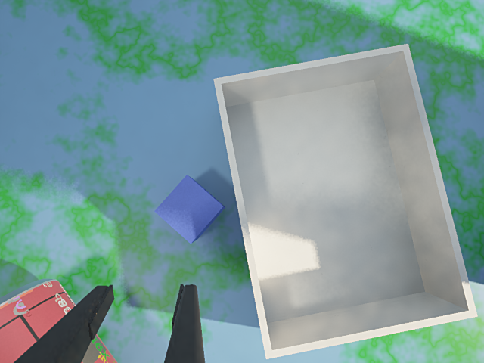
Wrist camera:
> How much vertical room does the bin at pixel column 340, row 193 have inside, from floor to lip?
4.3 centimeters
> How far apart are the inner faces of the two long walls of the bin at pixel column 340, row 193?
11.7 centimeters
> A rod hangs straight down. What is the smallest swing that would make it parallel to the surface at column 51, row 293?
3 deg
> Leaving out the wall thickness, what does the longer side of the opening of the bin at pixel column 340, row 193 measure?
16.1 centimeters
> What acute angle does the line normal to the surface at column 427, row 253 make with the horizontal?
0 deg
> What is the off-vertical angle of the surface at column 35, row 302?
23 deg
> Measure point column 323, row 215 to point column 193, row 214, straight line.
9.5 centimeters
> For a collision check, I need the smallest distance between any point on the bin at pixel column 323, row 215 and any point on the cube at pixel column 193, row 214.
0.9 centimeters
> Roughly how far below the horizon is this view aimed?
84 deg
